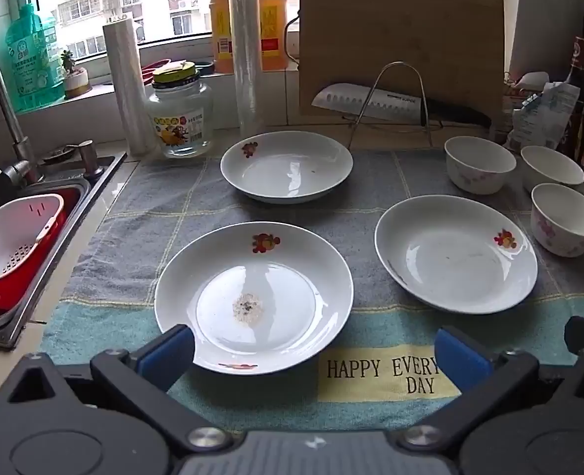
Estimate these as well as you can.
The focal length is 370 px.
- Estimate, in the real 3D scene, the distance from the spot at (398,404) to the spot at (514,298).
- 5.9 inches
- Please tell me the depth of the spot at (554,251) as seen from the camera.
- 14.1 inches
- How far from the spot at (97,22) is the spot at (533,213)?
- 35.8 inches
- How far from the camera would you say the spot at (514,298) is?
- 11.7 inches
